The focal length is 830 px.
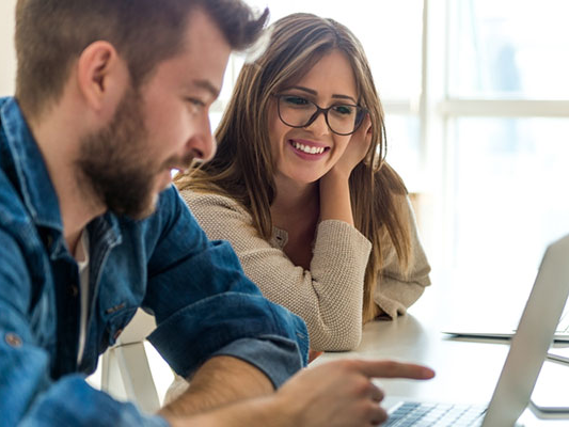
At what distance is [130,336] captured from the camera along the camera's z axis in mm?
1472

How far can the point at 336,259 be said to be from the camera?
4.93 feet

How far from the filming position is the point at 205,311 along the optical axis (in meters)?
1.11

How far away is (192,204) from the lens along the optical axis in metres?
1.51

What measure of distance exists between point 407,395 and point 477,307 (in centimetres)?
61

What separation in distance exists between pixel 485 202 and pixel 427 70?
2.18 feet

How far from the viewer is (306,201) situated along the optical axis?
177cm

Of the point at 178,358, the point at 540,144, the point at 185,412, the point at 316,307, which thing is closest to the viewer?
the point at 185,412

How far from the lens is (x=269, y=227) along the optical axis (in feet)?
5.26

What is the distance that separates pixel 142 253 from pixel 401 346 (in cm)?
56

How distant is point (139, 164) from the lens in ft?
2.82

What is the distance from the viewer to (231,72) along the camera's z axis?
153 inches

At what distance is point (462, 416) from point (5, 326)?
1.95 feet

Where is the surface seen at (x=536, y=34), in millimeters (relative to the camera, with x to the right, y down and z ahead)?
(1105, -784, 3612)

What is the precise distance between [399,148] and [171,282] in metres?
2.78

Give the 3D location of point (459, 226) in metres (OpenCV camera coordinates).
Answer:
(0.81, 0.06, 3.81)

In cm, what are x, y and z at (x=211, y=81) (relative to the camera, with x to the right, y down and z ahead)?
(-8, -14, 90)

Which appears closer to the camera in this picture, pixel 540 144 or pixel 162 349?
pixel 162 349

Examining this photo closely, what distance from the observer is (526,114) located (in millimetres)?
3582

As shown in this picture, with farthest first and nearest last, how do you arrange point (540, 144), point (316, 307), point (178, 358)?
point (540, 144) > point (316, 307) > point (178, 358)

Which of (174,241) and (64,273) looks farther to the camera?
(174,241)

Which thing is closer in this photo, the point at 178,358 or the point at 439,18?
the point at 178,358

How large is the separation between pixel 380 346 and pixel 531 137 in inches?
97.4
